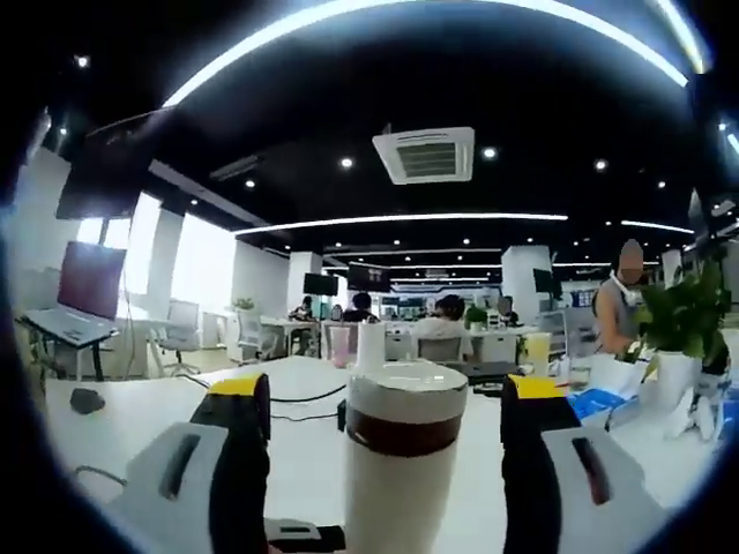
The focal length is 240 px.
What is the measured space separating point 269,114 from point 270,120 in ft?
0.324

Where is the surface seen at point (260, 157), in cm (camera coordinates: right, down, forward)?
(-165.3, -154.0, 278.4)

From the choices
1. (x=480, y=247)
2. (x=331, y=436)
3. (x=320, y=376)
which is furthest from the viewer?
(x=480, y=247)

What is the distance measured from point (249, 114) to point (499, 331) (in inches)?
145.85

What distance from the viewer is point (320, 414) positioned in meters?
0.472

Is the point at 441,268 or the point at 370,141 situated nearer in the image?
the point at 370,141

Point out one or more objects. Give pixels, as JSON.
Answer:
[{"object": "potted plant", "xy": [681, 329]}, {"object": "brown band", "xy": [405, 433]}, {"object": "mouse", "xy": [87, 401]}, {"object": "laptop", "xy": [75, 294]}]

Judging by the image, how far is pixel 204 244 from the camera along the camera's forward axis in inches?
155.87

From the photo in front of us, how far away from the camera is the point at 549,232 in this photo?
4.297 m

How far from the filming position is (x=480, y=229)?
465.0 centimetres

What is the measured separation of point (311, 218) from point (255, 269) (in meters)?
1.829

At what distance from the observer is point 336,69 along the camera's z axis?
62.93 inches

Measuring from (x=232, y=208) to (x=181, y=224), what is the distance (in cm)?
115.9

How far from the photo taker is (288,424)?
1.314 feet

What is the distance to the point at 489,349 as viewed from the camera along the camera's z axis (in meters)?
2.344

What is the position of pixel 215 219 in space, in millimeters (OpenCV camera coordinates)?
(-3485, -1056, 4185)

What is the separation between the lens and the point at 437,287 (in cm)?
502.3

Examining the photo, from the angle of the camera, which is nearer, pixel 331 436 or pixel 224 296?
pixel 331 436
